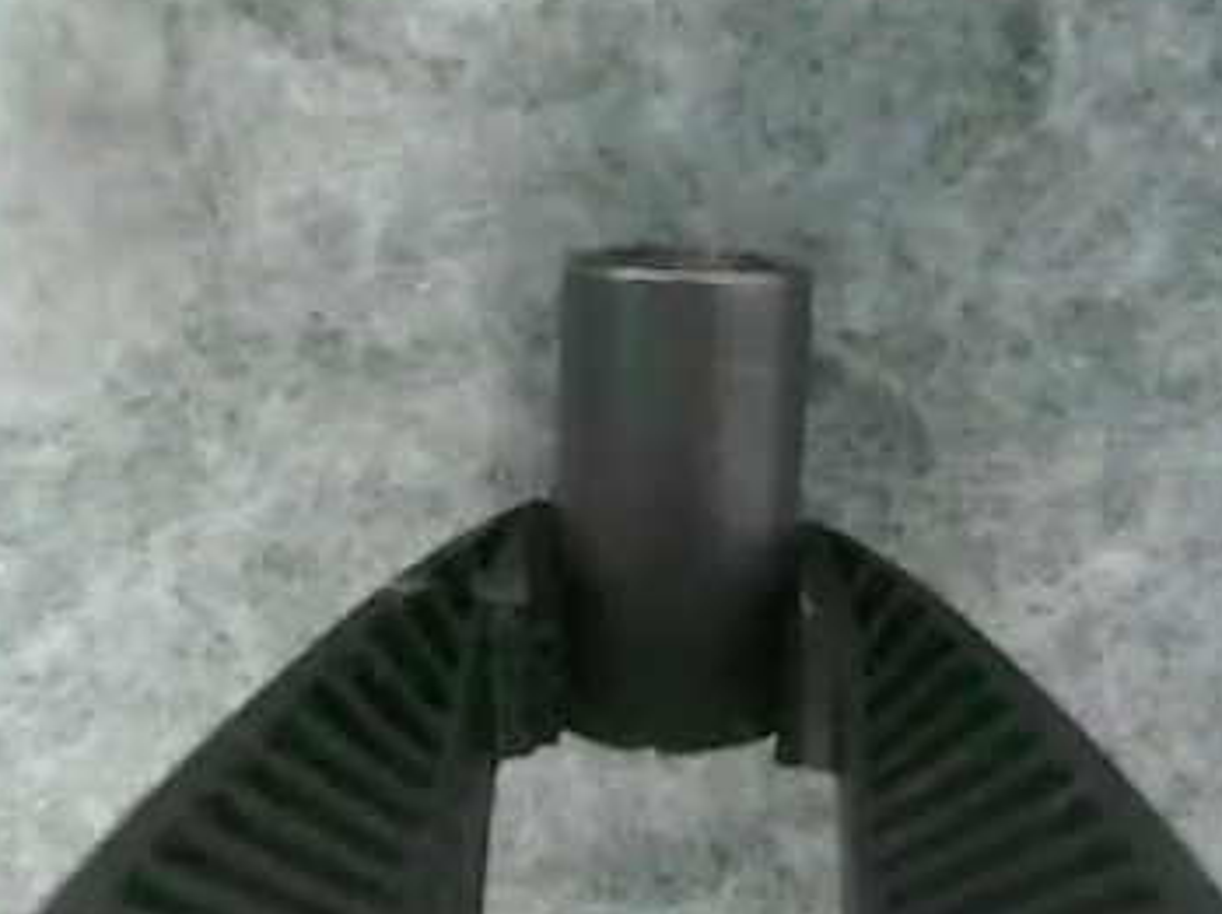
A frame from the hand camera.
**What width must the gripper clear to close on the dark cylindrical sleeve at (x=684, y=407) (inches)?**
0.7 in.

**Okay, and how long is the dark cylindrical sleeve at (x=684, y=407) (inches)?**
1.5 in.

